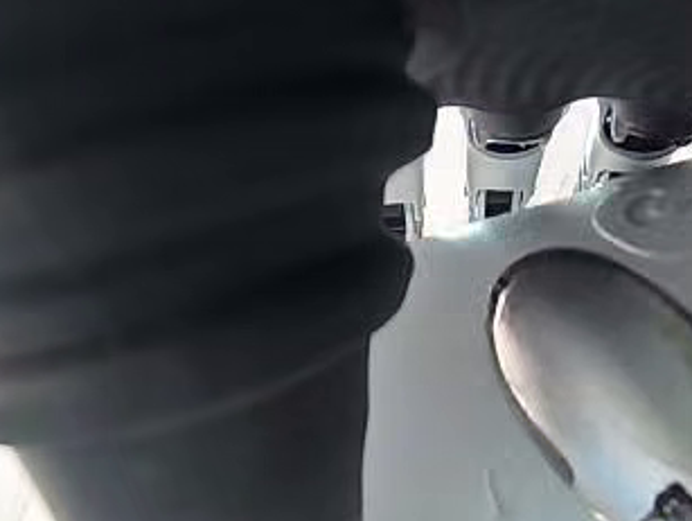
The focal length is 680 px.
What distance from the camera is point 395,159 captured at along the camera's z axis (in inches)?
2.54

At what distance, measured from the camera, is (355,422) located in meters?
0.06

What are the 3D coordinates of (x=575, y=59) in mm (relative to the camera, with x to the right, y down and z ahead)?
(27, -23, 83)

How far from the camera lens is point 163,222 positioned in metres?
0.05

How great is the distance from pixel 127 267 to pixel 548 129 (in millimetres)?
101

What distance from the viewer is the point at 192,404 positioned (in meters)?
0.05

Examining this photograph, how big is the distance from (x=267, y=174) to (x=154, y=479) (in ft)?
0.09

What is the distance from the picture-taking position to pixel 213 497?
5.6 cm

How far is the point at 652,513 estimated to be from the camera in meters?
0.07

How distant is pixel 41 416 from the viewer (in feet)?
0.17

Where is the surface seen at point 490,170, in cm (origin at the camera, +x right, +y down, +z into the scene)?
(2.9, -1.7, 14.0)

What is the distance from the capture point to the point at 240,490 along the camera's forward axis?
2.23 inches

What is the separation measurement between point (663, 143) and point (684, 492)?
6.1 cm

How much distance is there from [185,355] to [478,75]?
0.05m

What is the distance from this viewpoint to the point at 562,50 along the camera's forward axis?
82mm

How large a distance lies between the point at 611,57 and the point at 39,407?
0.237 ft

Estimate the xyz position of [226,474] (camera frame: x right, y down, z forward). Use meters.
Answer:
(-0.010, 0.018, 0.056)

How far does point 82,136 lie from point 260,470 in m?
0.03
